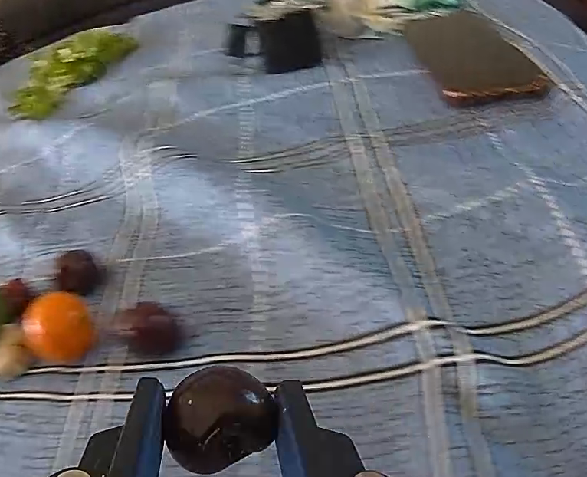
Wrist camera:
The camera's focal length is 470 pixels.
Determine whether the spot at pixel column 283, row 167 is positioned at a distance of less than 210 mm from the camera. No
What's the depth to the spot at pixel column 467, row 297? That's 190 mm.
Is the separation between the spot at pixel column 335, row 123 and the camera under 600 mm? Yes
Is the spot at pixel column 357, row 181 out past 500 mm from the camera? No
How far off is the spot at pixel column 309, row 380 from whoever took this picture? Approximately 184 mm.
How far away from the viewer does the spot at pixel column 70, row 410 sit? Looks like 191 mm.
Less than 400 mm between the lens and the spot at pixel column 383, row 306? Yes
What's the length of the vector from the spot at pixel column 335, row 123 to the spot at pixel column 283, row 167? I'd say 52 mm.
